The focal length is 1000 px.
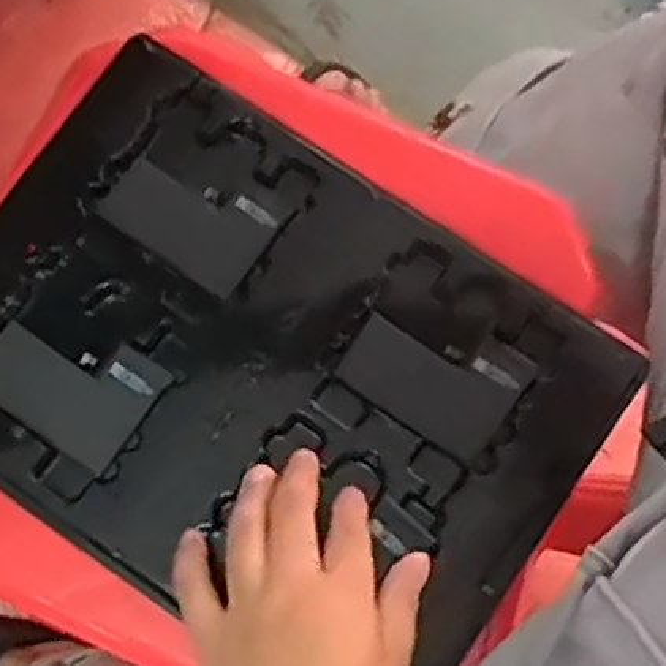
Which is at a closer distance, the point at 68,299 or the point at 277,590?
the point at 277,590

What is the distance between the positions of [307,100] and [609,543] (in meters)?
0.272

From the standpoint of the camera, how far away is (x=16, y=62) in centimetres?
104.4

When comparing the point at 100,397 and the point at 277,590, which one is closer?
the point at 277,590

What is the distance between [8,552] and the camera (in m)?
0.470

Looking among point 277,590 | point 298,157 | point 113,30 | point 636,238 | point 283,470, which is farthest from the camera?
point 113,30

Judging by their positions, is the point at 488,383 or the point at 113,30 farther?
the point at 113,30

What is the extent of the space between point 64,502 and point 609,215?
371mm

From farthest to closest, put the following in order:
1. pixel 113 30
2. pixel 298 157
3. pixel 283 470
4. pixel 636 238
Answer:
pixel 113 30 > pixel 636 238 > pixel 298 157 > pixel 283 470

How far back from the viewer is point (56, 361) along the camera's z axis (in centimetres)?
46.4

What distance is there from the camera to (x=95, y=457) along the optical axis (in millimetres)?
448

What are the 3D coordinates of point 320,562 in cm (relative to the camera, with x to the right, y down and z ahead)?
(-0.5, 8.9, 38.3)

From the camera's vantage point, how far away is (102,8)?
1.065m

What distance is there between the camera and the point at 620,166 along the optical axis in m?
0.617

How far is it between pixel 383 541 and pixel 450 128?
1.165 ft

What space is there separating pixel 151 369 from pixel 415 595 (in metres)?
0.158

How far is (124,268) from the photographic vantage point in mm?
472

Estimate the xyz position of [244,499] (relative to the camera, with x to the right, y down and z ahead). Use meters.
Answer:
(-0.038, 0.072, 0.425)

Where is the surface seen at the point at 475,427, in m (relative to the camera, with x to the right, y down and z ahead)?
(0.065, 0.044, 0.456)

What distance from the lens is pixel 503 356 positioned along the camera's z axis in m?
0.470

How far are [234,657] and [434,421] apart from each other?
0.148m

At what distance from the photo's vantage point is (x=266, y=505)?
41.2 centimetres

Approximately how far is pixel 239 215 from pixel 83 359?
0.333ft
